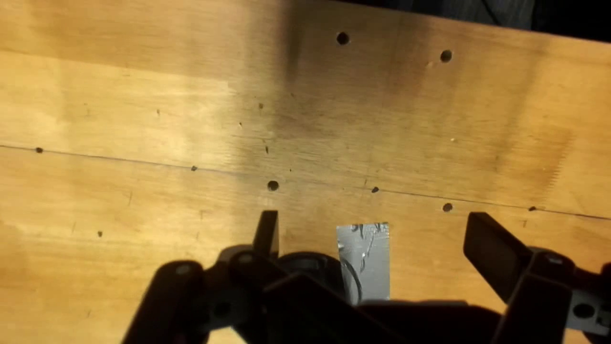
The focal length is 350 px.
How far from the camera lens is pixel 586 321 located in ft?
0.369

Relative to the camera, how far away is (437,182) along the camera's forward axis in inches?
12.21

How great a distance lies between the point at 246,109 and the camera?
28.3cm

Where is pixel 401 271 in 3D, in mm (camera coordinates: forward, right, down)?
(348, 94, 96)

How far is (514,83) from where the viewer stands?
27.7cm

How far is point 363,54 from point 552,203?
0.221 metres

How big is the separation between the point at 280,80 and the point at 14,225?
0.915ft

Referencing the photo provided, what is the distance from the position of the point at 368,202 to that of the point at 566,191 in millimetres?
178

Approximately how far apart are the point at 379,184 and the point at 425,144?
0.051 meters

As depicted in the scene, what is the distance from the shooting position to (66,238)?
1.071ft

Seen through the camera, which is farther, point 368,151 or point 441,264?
point 441,264

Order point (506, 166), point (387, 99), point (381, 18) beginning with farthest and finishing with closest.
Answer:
point (506, 166) > point (387, 99) > point (381, 18)

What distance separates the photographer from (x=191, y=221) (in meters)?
0.322

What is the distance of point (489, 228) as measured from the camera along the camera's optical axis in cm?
13.9

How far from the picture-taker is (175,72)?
0.887 ft

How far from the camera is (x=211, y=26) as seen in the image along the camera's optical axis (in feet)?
0.846

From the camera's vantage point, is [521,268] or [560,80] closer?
[521,268]

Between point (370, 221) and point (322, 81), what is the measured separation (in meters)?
0.135

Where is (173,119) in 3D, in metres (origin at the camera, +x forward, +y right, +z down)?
(0.284, -0.108, -0.045)

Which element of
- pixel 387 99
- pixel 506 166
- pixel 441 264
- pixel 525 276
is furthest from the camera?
pixel 441 264

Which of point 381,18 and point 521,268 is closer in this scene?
point 521,268

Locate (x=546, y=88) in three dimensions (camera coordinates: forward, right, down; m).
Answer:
(0.278, 0.190, -0.068)

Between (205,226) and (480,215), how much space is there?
245 millimetres
